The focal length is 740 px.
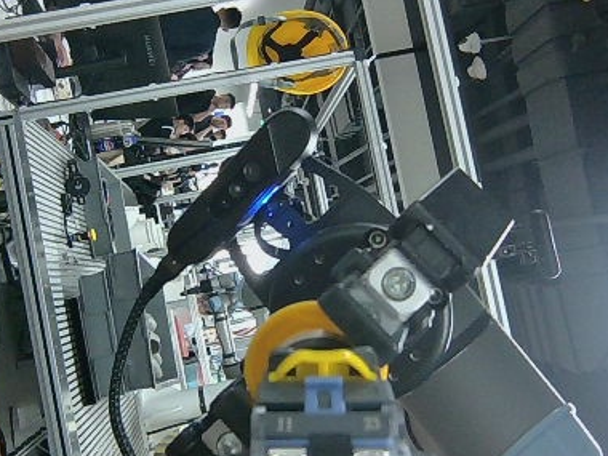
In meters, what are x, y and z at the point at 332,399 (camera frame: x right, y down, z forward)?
(0.006, 0.034, 0.148)

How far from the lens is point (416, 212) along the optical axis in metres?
0.22

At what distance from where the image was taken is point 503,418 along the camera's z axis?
411 millimetres

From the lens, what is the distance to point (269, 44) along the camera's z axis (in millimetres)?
2017

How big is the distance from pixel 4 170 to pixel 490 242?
5.825 feet

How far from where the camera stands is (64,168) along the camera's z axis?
224.3cm

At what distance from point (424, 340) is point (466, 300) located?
133 millimetres

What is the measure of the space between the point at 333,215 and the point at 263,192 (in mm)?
33

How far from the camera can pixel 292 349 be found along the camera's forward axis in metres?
0.21

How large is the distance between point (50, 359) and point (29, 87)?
0.80 m

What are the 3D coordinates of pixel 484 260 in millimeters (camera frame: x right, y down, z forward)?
(52, 9, 216)

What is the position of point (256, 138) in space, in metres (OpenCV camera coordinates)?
(-0.021, -0.039, 0.321)

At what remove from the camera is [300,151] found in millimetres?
317

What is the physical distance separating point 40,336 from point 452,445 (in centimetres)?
151.8

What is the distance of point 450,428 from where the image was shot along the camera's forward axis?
1.370ft

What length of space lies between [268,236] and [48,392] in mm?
1563

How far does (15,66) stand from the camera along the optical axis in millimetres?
1984

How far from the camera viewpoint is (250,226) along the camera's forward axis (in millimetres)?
350
